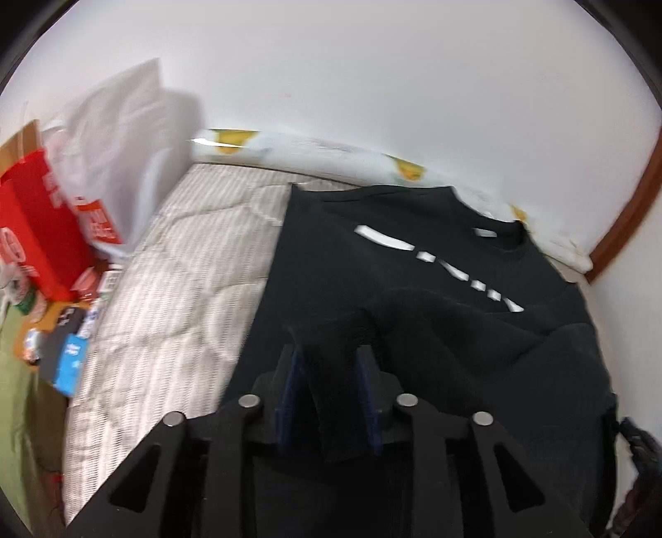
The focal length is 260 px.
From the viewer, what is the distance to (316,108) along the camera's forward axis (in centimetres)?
29.2

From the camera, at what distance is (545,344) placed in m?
0.19

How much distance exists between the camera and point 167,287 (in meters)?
0.18

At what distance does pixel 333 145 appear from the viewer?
1.007ft

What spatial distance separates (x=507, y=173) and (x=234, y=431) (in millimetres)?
508

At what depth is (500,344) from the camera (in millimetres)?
178

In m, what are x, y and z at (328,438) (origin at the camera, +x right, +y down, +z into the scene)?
(-0.001, 0.083, 0.123)

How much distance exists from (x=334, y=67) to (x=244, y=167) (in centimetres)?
18.4

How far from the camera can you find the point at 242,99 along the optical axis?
27.3 cm

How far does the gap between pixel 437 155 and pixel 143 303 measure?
42.3cm

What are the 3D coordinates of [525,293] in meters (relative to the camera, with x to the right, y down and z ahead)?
(0.250, 0.009, 0.257)

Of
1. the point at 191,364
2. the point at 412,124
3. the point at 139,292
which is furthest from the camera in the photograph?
the point at 412,124

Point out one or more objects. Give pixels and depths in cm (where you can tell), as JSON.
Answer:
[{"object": "striped mattress", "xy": [186, 290], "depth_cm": 18.5}, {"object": "white plastic bag", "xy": [124, 145]}, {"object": "ribbed sleeve cuff", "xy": [335, 331], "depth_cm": 15.8}, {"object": "red bag", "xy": [37, 232]}, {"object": "rolled printed sheet", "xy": [310, 149], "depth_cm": 29.3}, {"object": "black sweatshirt", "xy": [414, 257], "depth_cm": 24.0}]

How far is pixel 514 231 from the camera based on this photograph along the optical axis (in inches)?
12.82

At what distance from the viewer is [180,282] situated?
18.7 cm

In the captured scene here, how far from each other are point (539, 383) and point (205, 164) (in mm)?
465

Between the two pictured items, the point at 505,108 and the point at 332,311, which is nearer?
the point at 332,311

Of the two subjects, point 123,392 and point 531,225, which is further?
point 531,225
